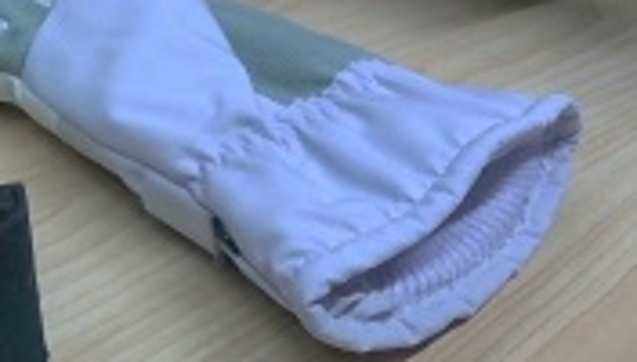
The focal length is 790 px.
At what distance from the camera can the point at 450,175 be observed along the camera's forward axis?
0.18 m

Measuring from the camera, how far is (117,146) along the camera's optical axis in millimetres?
207

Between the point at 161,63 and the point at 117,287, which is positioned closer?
the point at 117,287

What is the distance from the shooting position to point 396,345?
0.575 ft

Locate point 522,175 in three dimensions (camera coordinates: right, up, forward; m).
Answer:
(0.053, 0.001, 0.202)

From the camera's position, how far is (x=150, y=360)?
0.575 feet

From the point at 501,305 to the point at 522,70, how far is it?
15.3 centimetres

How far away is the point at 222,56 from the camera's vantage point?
22.2cm

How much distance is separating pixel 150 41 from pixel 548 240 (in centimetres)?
12.6

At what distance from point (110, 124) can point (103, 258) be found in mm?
35

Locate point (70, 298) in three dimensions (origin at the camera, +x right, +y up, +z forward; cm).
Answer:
(-5.9, -2.8, 19.0)

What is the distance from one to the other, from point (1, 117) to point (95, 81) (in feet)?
0.20

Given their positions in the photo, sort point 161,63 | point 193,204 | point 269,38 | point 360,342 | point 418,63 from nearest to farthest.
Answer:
point 360,342
point 193,204
point 161,63
point 269,38
point 418,63

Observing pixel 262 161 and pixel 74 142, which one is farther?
pixel 74 142

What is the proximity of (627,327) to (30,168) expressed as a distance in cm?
17.3

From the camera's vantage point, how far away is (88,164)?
0.24m

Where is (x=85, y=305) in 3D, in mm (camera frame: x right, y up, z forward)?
(-55, -30, 188)

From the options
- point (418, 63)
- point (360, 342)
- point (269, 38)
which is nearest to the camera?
point (360, 342)

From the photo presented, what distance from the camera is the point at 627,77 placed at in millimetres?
326

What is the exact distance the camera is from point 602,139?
0.28 meters

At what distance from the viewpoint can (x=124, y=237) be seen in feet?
0.69

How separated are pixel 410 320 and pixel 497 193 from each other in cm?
4.2

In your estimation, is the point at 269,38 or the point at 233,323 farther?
the point at 269,38
